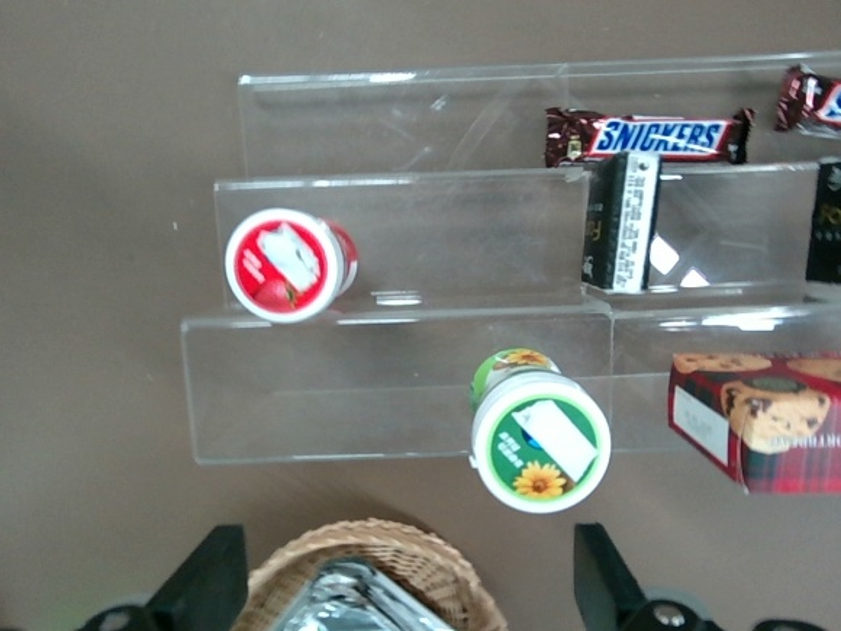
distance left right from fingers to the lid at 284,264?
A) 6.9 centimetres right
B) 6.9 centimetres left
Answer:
B) 6.9 centimetres left
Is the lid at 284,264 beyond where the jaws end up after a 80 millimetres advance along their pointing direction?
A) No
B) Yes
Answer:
B) Yes
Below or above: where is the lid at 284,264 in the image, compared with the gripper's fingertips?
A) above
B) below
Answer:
A) above
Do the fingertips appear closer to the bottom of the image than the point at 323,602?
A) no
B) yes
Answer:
A) no
